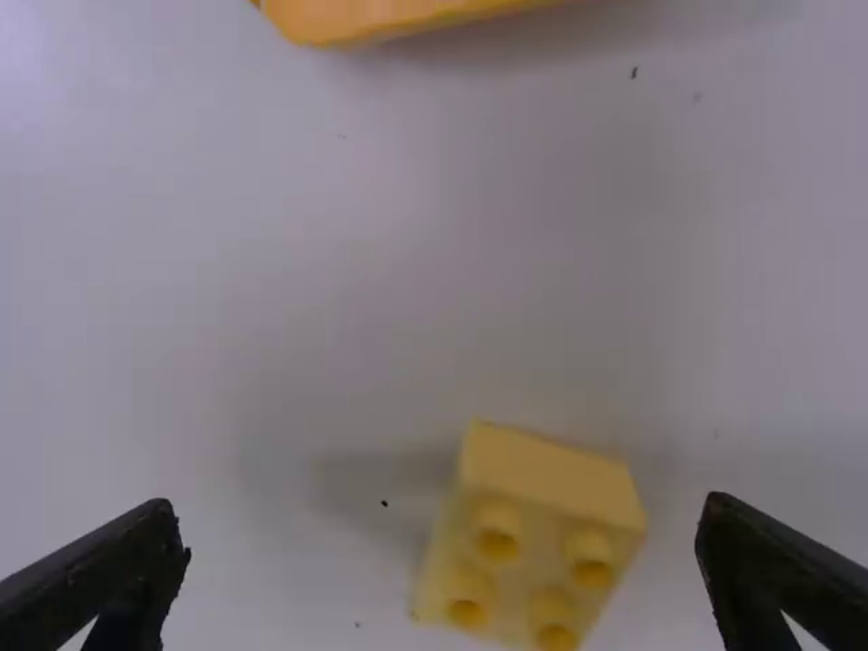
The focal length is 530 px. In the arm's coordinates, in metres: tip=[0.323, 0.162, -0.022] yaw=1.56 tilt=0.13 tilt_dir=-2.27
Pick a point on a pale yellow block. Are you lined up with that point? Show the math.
Pale yellow block: at (532, 541)
Spot straight below the gripper: (439, 526)
Gap right in the picture ≈ 0.016 m
Gap up in the picture ≈ 0.002 m
Picture right, in the arm's axes = (cos(yaw), sin(yaw)) = (cos(1.56), sin(1.56)) = (0.011, 1.000)
Picture up, in the arm's axes = (-sin(yaw), cos(yaw)) = (-1.000, 0.011)
Move = gap right × picture right + gap up × picture up = 0.016 × (0.011, 1.000) + 0.002 × (-1.000, 0.011) = (-0.002, 0.016) m
Target = tip + move = (0.323, 0.162) + (-0.002, 0.016) = (0.321, 0.178) m
Distance to move = √((-0.002)² + 0.016²) = 0.016 m
Lined up (within 0.02 m)? 0.016 < 0.02, so yes
